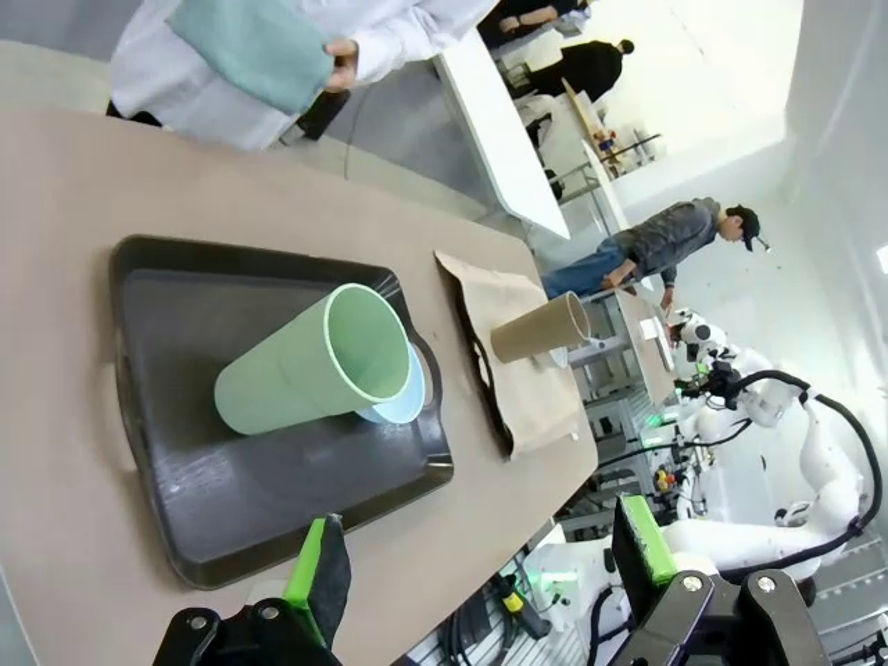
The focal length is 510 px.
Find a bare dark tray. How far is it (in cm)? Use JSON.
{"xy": [236, 498], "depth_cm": 38.7}
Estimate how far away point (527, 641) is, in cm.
92.6
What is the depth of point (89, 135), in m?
0.356
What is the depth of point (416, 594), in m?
0.526
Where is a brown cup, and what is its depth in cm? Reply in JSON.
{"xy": [557, 325], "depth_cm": 80.2}
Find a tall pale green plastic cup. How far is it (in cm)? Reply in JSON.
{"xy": [303, 380], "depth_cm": 33.0}
